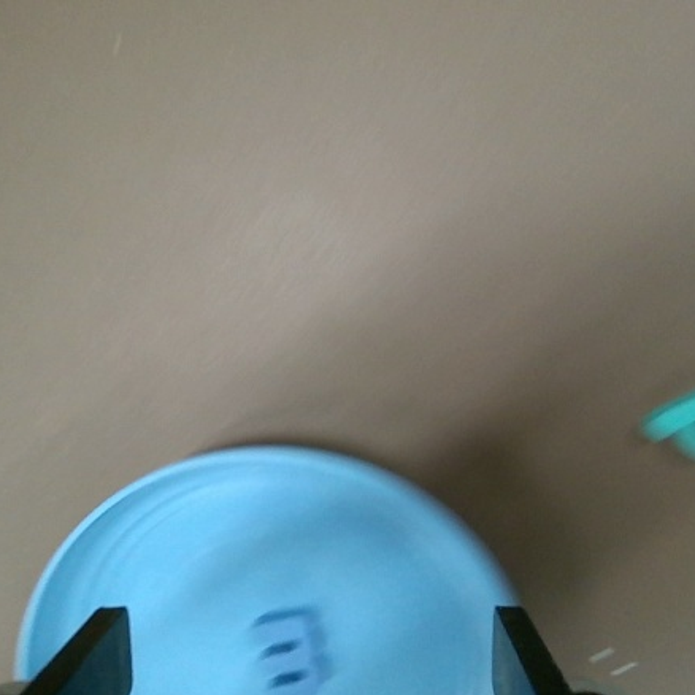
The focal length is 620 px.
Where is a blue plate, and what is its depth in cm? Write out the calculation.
Location: (310, 602)
Opposite edges: (30, 603), (506, 603)
Size in the image = 506 - 30 = 476 px
True size: about 18.0 cm
Depth = focal length * true size / size in the image = 620 * 18.0 / 476 = 23.4 cm
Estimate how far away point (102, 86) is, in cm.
23.0
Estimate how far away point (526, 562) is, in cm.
25.1
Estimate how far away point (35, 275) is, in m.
0.241
